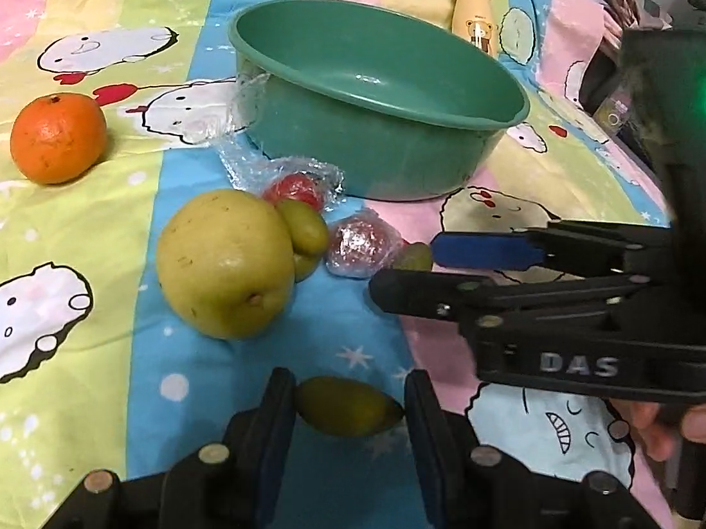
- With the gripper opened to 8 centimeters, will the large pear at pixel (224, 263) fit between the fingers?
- yes
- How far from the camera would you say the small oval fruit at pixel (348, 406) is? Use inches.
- approximately 4.3 inches
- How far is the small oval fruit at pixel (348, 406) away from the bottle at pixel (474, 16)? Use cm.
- approximately 57.9 centimeters
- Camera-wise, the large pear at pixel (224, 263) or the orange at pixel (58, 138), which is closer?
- the large pear
